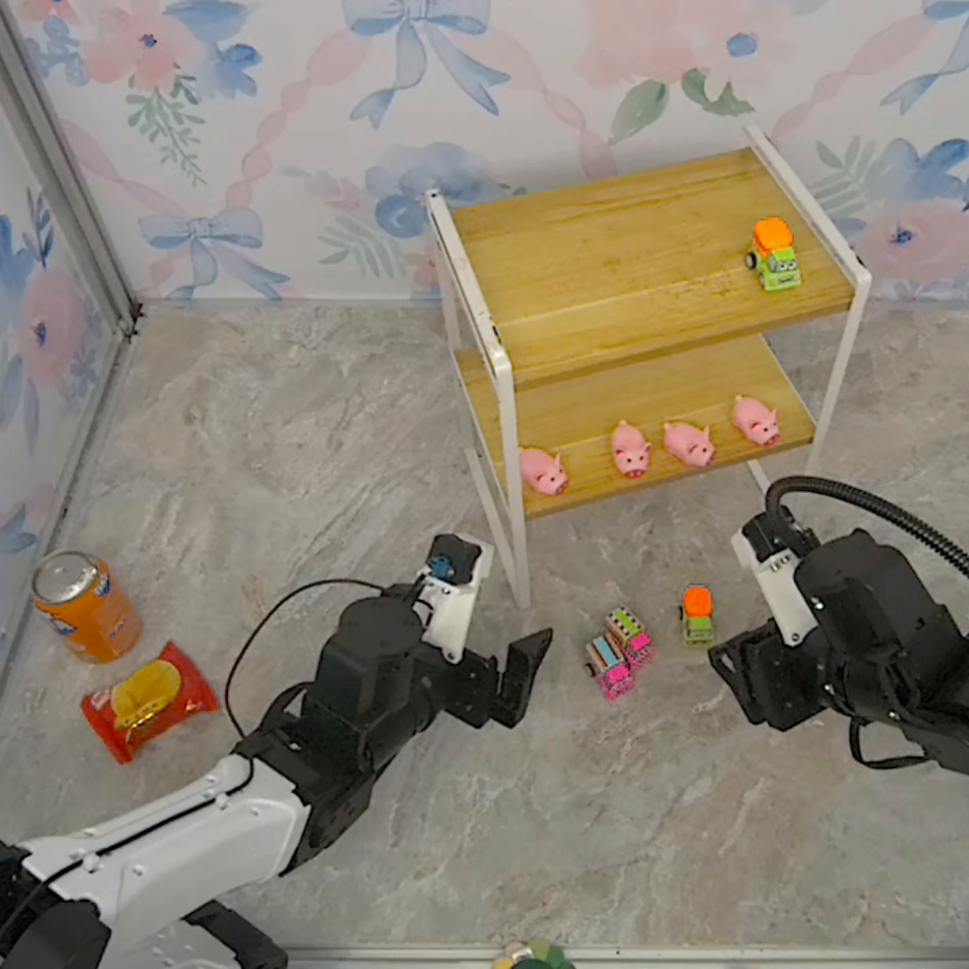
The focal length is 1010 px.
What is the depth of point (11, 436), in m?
1.034
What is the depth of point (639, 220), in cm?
83.0
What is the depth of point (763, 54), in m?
1.009
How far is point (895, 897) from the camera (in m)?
0.818
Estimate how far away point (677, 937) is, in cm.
80.1
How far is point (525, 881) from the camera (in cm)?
82.4
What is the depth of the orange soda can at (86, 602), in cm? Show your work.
Edge pixels: (41, 556), (132, 647)
Actual size ≈ 11.6 cm
Size in pixels = sqrt((132 - 41)^2 + (647 - 556)^2) = 129 px
Depth = focal length * actual size / size in pixels = 1010 * 11.6 / 129 = 90.8 cm
